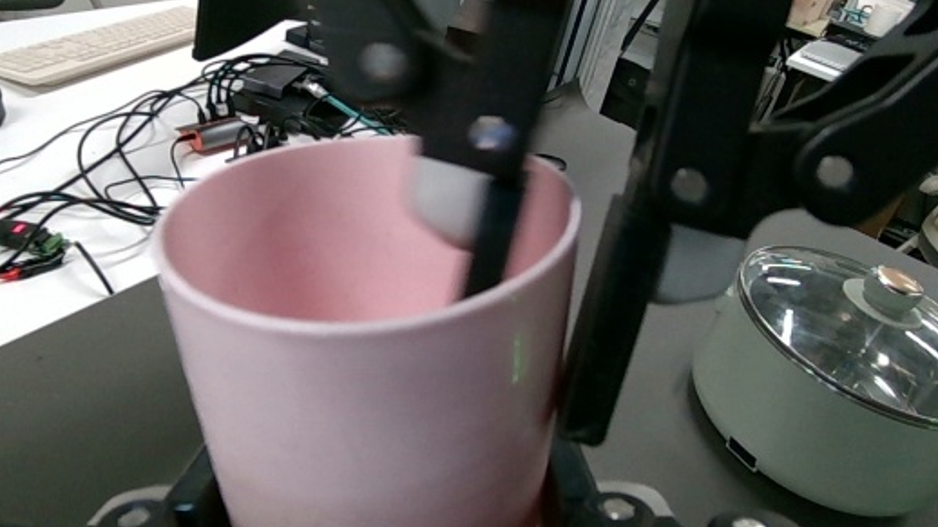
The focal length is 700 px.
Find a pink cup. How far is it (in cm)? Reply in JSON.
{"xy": [373, 408], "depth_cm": 8.9}
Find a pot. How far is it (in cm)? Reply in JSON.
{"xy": [844, 386], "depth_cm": 56.1}
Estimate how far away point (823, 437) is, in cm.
57.8
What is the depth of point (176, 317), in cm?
9.7
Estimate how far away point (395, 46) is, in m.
0.102
